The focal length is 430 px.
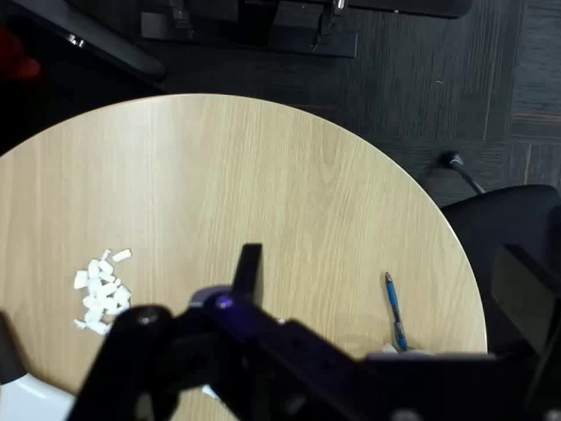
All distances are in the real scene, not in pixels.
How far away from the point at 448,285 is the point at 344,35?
3.450ft

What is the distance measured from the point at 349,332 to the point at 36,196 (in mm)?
504

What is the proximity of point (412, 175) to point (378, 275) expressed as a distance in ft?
3.307

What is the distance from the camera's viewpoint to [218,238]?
25.29 inches

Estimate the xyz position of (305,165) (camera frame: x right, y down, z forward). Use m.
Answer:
(0.038, -0.067, 0.642)

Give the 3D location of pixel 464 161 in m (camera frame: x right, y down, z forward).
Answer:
(0.705, -0.187, 1.621)

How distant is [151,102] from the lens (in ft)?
1.949

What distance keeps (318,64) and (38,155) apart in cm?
110.7

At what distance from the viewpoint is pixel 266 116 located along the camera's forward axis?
2.039ft

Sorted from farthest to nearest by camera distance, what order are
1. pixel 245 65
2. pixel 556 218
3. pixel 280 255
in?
pixel 245 65 → pixel 556 218 → pixel 280 255

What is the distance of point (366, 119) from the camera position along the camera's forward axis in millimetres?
1550

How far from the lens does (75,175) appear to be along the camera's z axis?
0.598m

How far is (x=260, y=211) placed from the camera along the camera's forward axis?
64.5 cm

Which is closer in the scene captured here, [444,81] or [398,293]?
[398,293]

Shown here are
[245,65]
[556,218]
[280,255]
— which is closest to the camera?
[280,255]

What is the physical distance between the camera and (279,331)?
0.095m

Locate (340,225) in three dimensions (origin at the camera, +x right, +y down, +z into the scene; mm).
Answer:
(94, 23, 664)

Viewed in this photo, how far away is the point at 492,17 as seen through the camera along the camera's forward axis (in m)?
1.544

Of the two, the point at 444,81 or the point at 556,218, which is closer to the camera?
the point at 556,218

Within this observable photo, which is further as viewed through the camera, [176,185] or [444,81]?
[444,81]

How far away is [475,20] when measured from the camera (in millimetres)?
1537

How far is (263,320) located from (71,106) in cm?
85.6

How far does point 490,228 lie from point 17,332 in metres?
0.988
